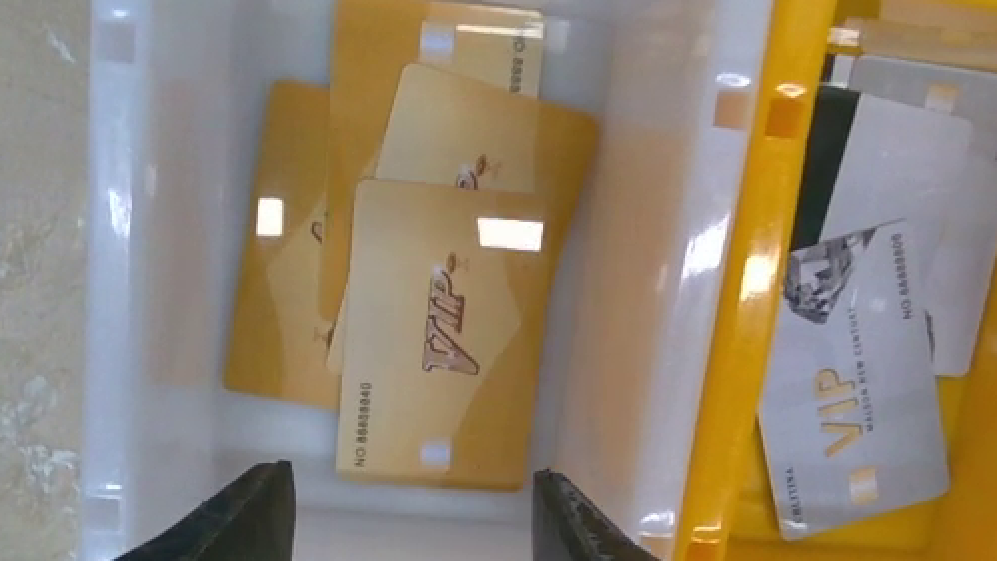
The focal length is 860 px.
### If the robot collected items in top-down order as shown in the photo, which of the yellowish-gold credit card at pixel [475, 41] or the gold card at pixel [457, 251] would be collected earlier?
the yellowish-gold credit card

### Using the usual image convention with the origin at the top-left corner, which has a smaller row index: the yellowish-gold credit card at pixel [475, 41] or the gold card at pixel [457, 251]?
the yellowish-gold credit card

